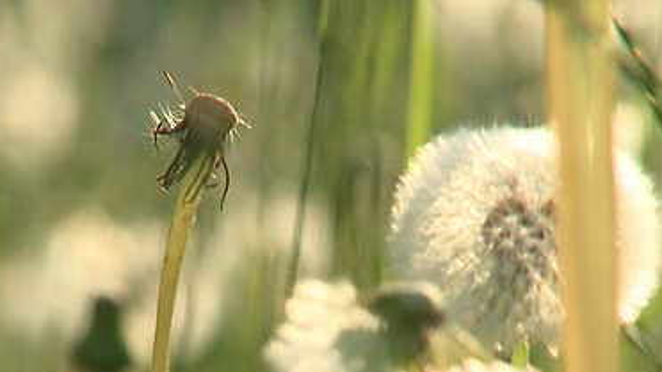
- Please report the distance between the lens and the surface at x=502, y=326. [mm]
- 410 millimeters
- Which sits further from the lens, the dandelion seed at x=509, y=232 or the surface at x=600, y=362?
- the dandelion seed at x=509, y=232
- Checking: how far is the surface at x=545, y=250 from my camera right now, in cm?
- 41.7 centimeters
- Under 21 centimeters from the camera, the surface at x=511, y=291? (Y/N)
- N
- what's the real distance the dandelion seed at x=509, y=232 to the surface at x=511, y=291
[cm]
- 1.0 centimeters
